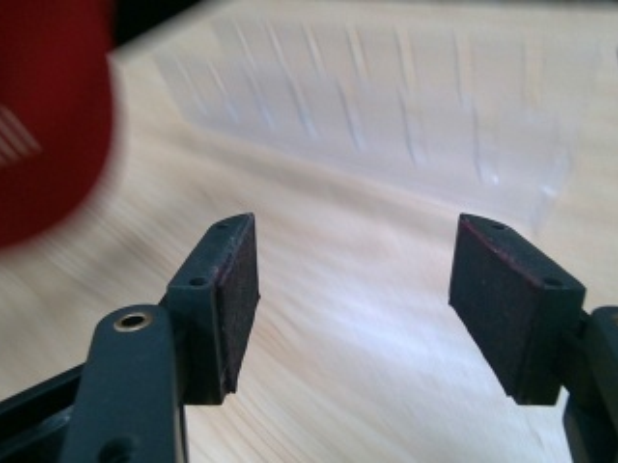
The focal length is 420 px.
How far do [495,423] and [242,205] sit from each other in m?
0.20

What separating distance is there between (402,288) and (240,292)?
0.491 ft

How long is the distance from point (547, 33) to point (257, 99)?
0.28 m

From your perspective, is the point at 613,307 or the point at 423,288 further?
the point at 423,288

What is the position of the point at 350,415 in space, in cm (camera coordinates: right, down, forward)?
(1.8, 8.1, 18.4)

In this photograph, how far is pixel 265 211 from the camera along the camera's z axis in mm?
290

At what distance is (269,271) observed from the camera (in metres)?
0.25

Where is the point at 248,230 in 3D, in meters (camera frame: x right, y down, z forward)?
(-0.014, 0.000, 0.096)

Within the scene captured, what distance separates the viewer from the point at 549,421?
0.537 feet

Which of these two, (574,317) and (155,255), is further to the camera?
(155,255)

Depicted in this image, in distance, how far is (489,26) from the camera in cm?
40.6

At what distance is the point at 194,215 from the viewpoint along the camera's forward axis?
0.31 meters

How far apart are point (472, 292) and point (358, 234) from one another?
161 millimetres

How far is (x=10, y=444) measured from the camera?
0.06 m

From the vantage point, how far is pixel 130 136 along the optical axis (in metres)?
0.41

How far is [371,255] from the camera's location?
0.791ft

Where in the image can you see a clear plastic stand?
(377, 116)

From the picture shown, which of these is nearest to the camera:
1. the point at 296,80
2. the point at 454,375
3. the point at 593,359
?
the point at 593,359
